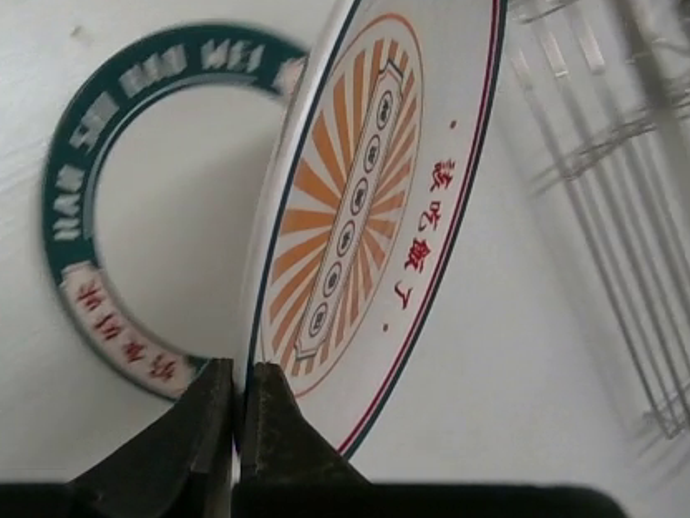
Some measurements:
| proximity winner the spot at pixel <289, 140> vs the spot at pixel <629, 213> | spot at pixel <289, 140> |
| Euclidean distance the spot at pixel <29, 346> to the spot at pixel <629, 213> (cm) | 39.4 |
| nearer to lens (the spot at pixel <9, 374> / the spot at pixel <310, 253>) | spot at pixel <310, 253> |
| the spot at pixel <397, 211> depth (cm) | 23.6 |
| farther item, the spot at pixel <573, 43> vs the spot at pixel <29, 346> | spot at pixel <573, 43> |
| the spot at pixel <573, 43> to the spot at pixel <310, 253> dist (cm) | 34.0 |
